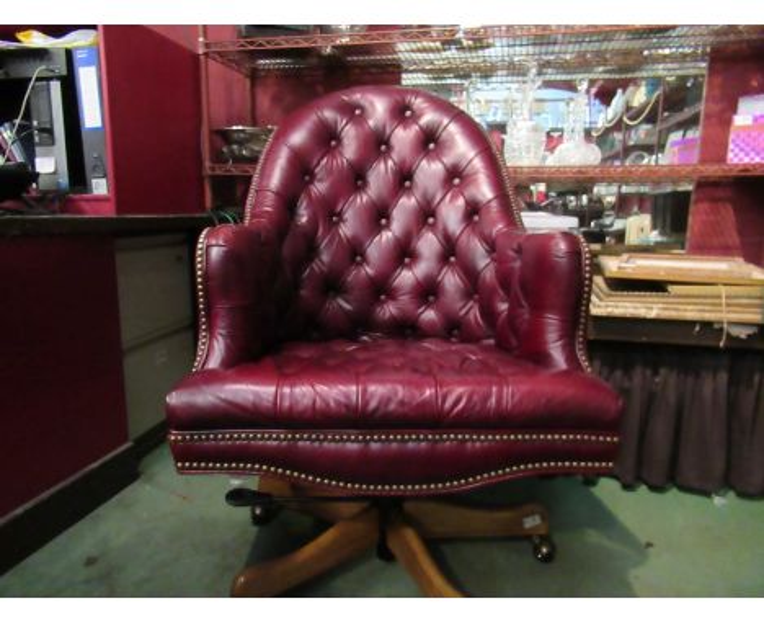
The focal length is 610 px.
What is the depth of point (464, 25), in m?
1.436
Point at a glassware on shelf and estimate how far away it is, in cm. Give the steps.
Position in the image: (524, 124)
Edge pixels: (523, 165), (531, 66)
Size in pixels = sqrt((531 - 523)^2 + (165 - 66)^2) = 99 px
Real size ≈ 26.8 cm
Distance = focal length * real size / size in pixels = 610 * 26.8 / 99 = 165.1 cm
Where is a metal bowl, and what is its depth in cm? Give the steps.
Position in the image: (245, 134)
Edge pixels: (216, 133), (270, 136)
Size in pixels = sqrt((270 - 216)^2 + (136 - 133)^2) = 54 px
Real size ≈ 14.5 cm
Distance = focal length * real size / size in pixels = 610 * 14.5 / 54 = 163.8 cm
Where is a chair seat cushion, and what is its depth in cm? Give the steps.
Position in the image: (394, 391)
Edge pixels: (175, 391), (616, 394)
Size in pixels = sqrt((616 - 175)^2 + (394 - 391)^2) = 441 px
Real size ≈ 63.2 cm
Distance = focal length * real size / size in pixels = 610 * 63.2 / 441 = 87.4 cm
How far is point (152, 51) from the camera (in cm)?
152.3
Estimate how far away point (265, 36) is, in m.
1.529
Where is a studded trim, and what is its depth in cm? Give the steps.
Position in the image: (387, 438)
Edge pixels: (168, 438), (616, 438)
Size in pixels = 616 - 168 = 448 px
Real size ≈ 64.0 cm
Distance = focal length * real size / size in pixels = 610 * 64.0 / 448 = 87.1 cm
